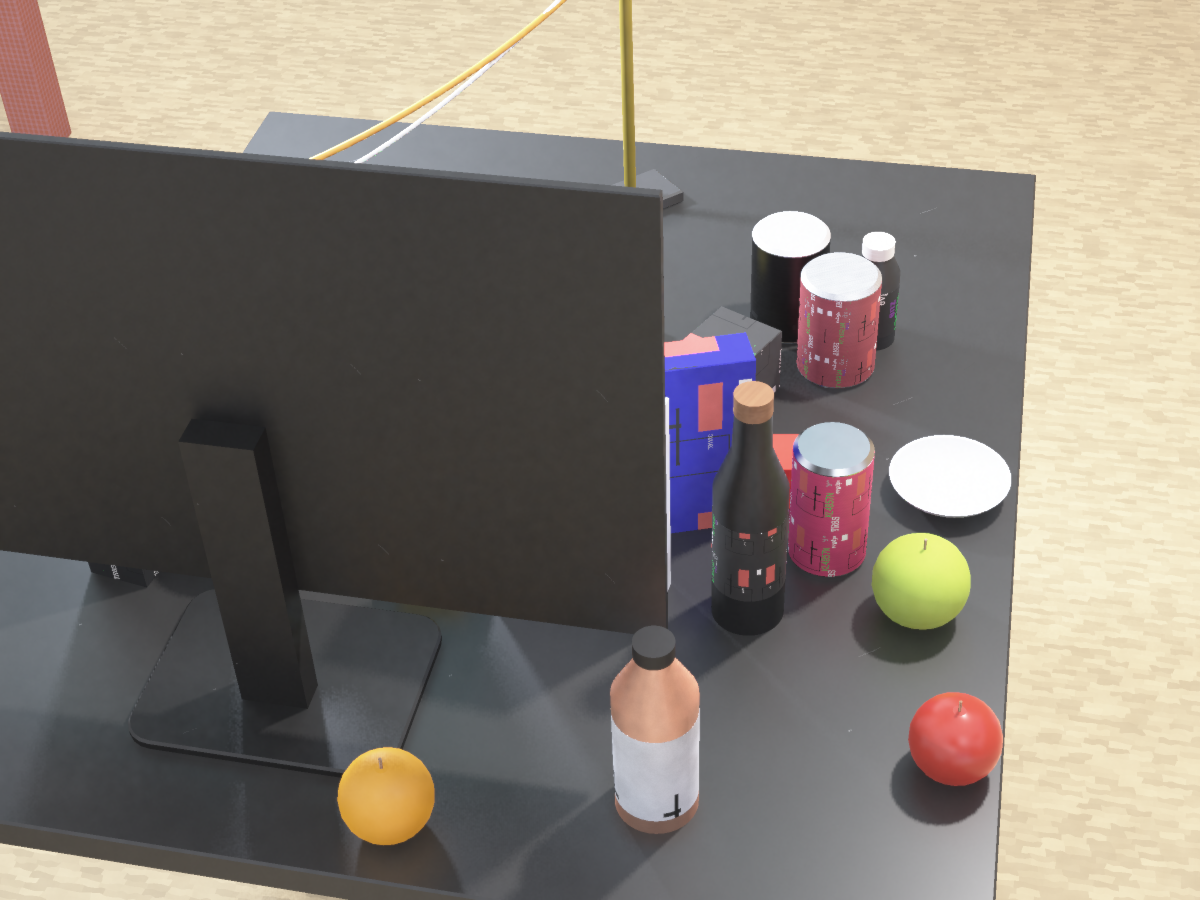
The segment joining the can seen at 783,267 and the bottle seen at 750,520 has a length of 0.4 m.
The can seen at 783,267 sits 1.7 m from the camera.
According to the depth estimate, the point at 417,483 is 1.3 m from the camera.
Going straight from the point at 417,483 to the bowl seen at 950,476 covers 0.6 m.
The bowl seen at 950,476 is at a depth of 1.6 m.
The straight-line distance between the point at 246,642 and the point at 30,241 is 0.4 m.
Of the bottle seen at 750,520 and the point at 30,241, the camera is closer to the point at 30,241.
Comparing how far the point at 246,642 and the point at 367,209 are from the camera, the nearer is the point at 367,209.
